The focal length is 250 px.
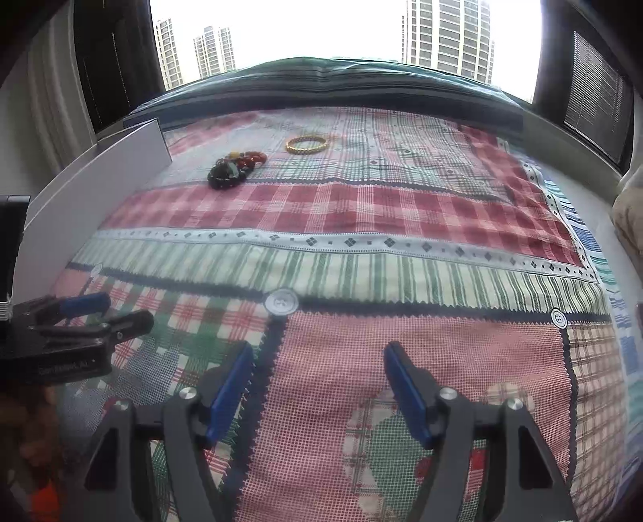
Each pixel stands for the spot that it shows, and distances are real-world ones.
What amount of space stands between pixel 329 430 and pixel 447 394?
7.7cm

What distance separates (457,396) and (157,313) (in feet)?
0.69

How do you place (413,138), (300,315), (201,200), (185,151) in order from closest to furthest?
(300,315)
(201,200)
(413,138)
(185,151)

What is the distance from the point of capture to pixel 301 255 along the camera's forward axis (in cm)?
19.9

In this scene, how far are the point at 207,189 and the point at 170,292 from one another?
0.16 metres

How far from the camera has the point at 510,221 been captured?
21.9cm

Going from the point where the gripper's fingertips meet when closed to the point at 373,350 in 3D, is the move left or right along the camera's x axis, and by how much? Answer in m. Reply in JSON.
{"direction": "right", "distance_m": 0.034}

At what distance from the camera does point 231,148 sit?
37.2cm

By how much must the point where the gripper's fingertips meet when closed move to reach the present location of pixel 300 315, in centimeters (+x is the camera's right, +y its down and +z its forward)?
(-1.2, -1.1, 3.6)

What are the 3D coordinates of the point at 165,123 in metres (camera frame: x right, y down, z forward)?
(-0.461, -0.469, 0.537)

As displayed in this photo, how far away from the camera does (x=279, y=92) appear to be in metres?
0.46

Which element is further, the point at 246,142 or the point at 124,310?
the point at 246,142

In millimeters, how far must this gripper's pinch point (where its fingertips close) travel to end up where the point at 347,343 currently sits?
28

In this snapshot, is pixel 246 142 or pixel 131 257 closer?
pixel 131 257

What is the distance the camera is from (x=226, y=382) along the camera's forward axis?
0.08m

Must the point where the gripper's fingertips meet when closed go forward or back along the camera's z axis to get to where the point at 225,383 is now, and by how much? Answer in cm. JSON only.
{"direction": "back", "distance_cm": 4.8}

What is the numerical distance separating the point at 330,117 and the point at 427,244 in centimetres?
39.1

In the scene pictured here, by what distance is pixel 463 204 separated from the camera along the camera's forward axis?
238mm

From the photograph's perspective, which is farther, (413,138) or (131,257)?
(413,138)

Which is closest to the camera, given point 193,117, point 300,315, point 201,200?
point 300,315

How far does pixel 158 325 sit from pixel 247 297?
0.08 m

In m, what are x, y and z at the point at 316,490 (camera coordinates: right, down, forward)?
(0.000, 0.114, 0.096)

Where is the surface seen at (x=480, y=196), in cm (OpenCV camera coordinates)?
(20.3, -10.1, 24.7)

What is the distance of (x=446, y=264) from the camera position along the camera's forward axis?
0.608 ft

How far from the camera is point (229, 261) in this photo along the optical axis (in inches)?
7.92

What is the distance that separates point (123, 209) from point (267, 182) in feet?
0.81

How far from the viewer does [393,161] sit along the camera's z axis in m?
0.30
